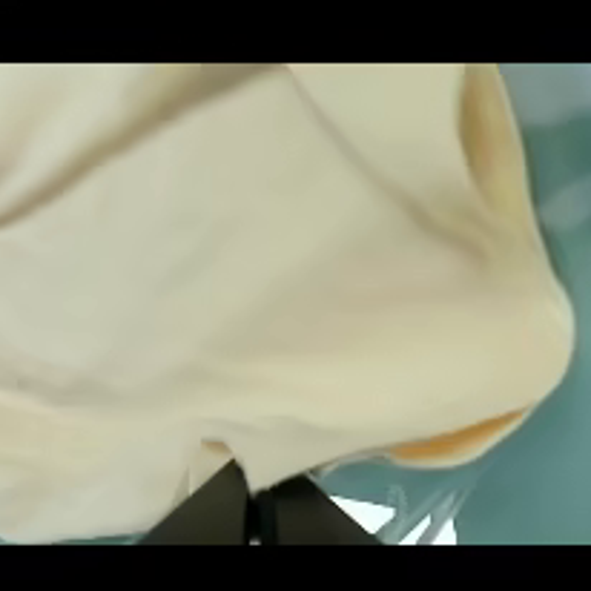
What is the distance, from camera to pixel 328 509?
0.147 metres

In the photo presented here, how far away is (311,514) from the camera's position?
143 mm

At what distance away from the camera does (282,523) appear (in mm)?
143

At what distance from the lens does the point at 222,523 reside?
138 millimetres

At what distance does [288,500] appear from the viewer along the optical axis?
15.2 centimetres

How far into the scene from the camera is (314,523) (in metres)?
0.139

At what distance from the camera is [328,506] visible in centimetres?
14.9
